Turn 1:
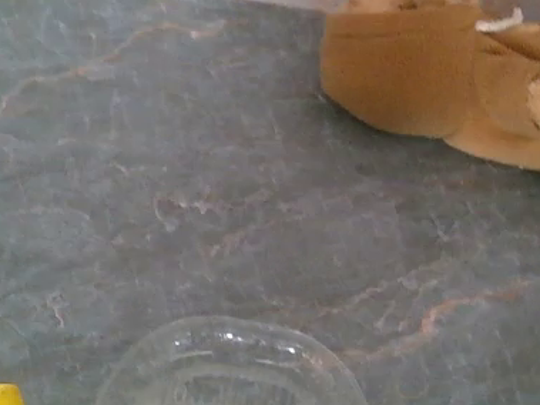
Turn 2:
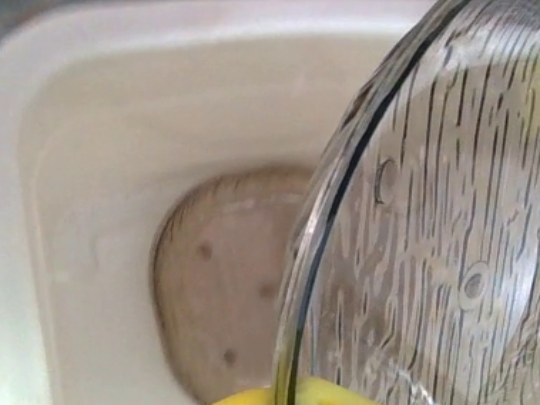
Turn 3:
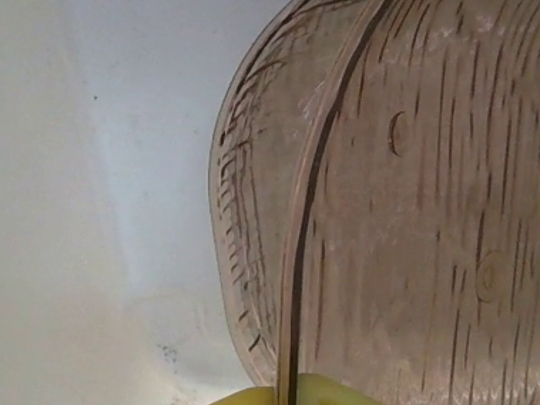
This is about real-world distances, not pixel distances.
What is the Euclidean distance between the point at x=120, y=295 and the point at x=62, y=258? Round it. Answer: The distance is about 1 in.
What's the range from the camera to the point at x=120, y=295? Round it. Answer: Somewhere near 7 in.
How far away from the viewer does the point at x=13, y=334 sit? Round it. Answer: Somewhere near 8 in.
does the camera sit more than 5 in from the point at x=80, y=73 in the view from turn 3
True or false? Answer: True.
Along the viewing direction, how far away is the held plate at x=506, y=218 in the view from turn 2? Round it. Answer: About 6 in from the camera.
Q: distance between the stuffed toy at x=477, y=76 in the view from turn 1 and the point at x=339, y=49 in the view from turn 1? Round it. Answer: Somewhere around 4 in.
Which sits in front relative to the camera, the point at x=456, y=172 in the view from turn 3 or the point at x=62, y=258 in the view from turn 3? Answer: The closer one is the point at x=456, y=172 in the view from turn 3.
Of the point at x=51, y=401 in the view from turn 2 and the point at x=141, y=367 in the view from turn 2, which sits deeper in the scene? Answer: My answer is the point at x=141, y=367 in the view from turn 2.
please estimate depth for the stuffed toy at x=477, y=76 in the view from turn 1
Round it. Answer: I'd say 14 in.
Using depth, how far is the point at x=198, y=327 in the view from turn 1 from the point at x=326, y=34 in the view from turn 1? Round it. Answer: They're about 9 in apart.
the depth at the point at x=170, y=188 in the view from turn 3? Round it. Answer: About 7 in from the camera.
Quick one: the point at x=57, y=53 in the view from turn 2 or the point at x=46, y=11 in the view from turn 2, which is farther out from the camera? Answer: The point at x=46, y=11 in the view from turn 2 is farther.
